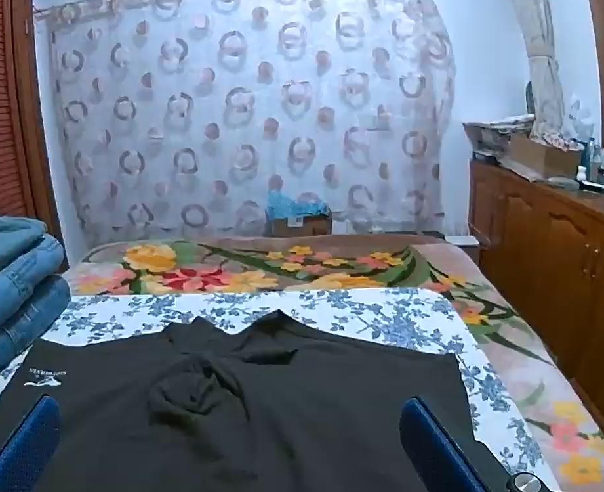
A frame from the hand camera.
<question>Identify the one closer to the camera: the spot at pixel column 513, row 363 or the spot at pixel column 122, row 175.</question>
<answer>spot at pixel column 513, row 363</answer>
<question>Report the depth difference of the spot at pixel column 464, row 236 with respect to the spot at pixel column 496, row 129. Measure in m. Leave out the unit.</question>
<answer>0.31</answer>
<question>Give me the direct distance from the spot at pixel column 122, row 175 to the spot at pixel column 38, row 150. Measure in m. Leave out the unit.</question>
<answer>0.54</answer>
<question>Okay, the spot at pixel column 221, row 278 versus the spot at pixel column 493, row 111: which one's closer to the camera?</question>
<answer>spot at pixel column 221, row 278</answer>
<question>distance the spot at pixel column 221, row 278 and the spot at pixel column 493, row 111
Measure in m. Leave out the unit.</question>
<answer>1.74</answer>
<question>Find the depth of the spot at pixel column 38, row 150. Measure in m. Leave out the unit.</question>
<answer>1.94</answer>
